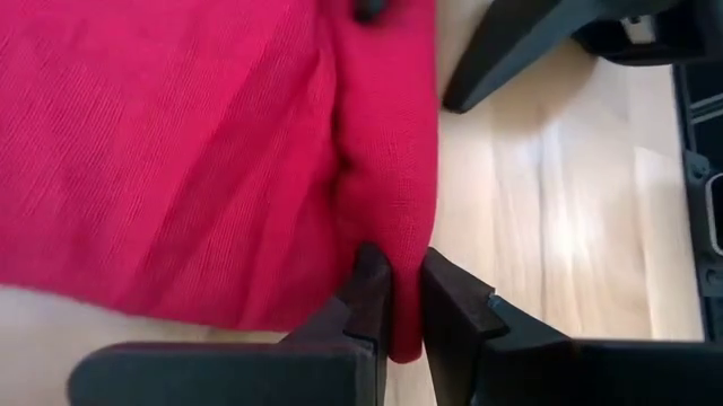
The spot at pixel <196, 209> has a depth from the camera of ninety-six millimetres.
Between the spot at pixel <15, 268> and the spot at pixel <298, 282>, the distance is sixty-six millimetres.
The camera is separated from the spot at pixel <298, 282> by one hundred five millimetres.
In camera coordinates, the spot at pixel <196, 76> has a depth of ninety-five millimetres.
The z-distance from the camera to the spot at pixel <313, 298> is one hundred six millimetres.
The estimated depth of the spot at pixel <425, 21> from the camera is one hundred fifteen millimetres.
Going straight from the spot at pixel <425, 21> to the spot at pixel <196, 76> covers seventy-one millimetres.
